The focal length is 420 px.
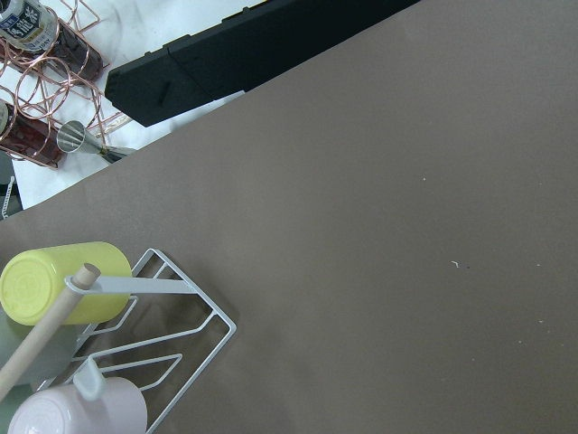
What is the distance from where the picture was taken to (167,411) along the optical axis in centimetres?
43.5

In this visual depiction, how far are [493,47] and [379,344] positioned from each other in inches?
12.33

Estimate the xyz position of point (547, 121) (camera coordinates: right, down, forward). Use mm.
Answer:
(242, -92, 393)

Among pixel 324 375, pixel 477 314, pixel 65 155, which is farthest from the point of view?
pixel 65 155

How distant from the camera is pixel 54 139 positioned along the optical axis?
62.0 centimetres

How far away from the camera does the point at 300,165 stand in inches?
17.61

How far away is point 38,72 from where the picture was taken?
610 millimetres

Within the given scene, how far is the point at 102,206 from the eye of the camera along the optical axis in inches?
19.69

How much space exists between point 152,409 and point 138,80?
1.191ft

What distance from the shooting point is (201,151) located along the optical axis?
47.9 cm

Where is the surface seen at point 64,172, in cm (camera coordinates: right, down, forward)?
(-34.5, -7.2, 64.5)

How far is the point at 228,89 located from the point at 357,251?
10.91 inches

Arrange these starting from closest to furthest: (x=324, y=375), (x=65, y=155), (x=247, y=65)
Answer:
1. (x=324, y=375)
2. (x=247, y=65)
3. (x=65, y=155)

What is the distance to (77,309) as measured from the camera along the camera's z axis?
0.336 metres

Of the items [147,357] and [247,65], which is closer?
[147,357]

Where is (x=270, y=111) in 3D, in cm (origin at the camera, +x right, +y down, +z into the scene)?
(-2.1, -11.9, 46.6)

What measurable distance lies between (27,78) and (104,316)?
1.650ft

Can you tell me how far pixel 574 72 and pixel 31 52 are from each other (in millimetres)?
643

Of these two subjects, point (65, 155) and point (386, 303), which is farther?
point (65, 155)

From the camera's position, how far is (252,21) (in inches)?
17.25

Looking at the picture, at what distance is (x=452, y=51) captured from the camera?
16.79 inches

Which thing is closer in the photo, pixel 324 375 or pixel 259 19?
pixel 324 375

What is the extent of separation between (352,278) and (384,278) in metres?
0.030
